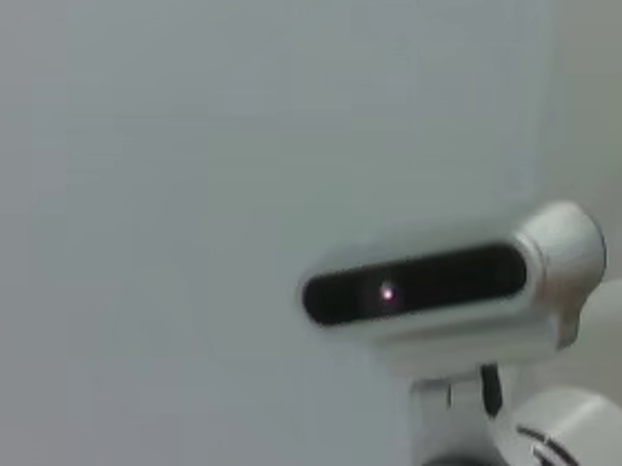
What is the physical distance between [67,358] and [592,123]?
1.113 m

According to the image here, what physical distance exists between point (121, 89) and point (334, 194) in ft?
0.467

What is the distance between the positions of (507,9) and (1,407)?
1.236 feet

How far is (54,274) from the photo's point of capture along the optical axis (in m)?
0.806

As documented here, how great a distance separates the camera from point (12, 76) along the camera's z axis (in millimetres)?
813

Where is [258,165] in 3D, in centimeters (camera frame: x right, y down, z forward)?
(-3.1, -4.0, 78.9)

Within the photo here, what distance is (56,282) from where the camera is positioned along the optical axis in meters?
0.806

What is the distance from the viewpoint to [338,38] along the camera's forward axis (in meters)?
0.783

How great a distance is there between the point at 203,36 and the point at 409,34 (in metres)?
0.122

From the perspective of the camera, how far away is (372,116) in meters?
0.780

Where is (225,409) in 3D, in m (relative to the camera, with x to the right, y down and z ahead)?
(-0.049, 0.102, 0.789)

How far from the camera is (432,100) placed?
2.544 feet

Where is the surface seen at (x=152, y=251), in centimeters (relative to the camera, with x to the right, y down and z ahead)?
(-9.3, 1.1, 79.7)

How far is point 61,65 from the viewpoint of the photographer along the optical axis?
0.809m

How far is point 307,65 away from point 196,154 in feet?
0.275

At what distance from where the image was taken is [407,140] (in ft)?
2.551

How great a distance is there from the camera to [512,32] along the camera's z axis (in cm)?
76.9
